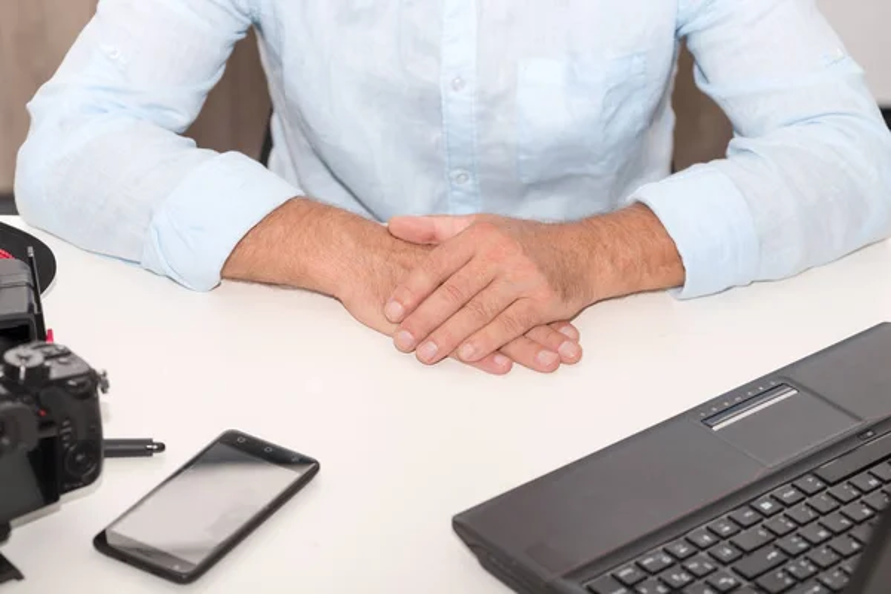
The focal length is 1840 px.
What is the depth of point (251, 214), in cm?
127.9
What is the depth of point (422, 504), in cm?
102.3
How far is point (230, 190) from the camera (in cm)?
128.0
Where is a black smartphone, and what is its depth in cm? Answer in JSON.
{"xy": [207, 508], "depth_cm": 100.2}
